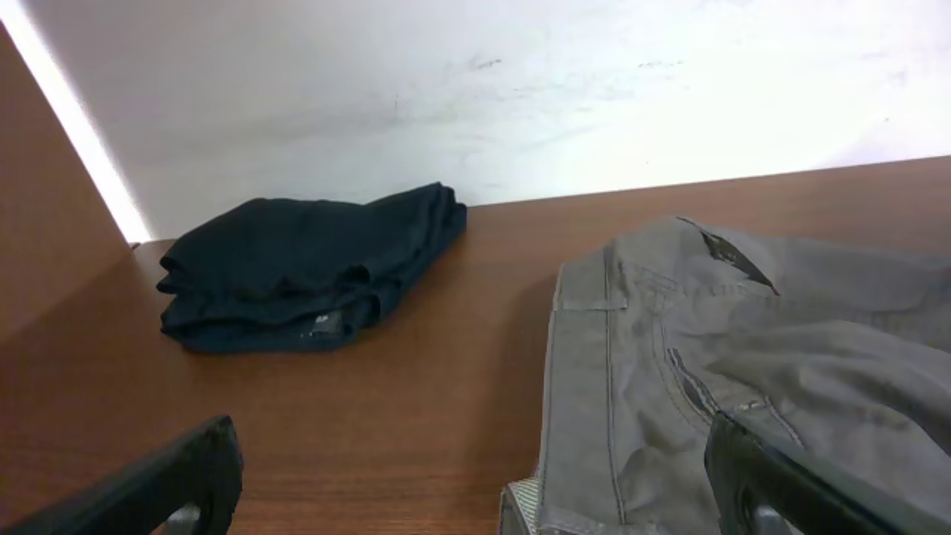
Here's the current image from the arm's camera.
Moving straight along its axis, the tool tip reaches the level of the grey-olive garment @ (x=788, y=329) after 21.1 cm.
For the fingers to line up with the grey-olive garment @ (x=788, y=329), the hand should shift 21.7 cm right.
